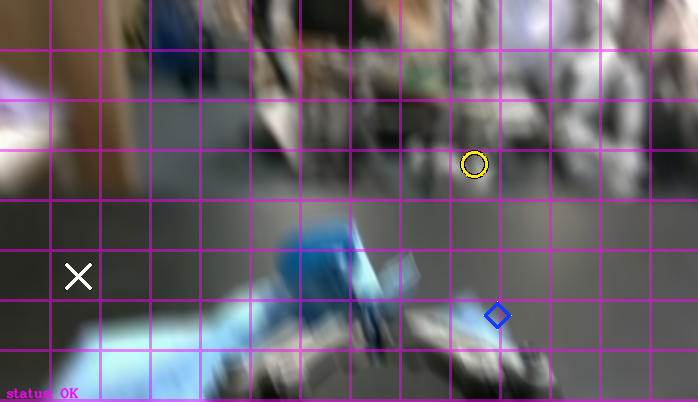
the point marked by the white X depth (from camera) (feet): 1.3
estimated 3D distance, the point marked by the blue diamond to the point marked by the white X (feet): 1.3
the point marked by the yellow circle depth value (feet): 6.1
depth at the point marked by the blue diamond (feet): 1.4
